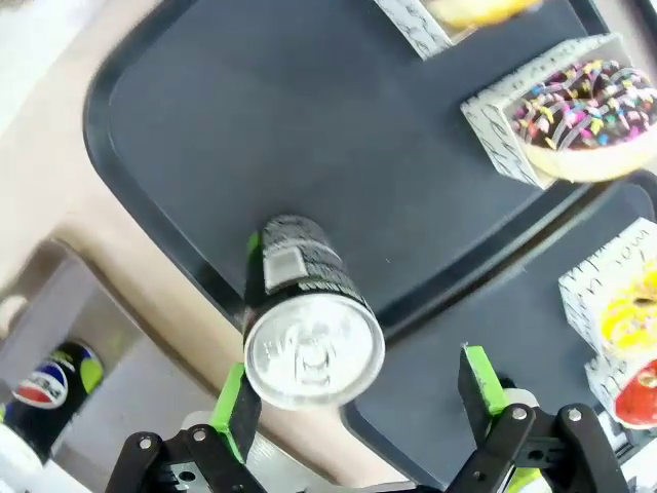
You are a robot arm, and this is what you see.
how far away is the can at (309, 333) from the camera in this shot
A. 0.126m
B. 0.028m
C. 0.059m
A.
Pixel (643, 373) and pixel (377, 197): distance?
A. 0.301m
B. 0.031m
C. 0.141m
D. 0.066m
A.
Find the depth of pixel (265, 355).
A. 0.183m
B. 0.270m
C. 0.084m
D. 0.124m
D.
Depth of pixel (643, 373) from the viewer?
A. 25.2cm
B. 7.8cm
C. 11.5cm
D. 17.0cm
A.
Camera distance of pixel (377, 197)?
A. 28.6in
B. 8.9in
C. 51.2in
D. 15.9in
B.
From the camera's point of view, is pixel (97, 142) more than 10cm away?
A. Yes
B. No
A.
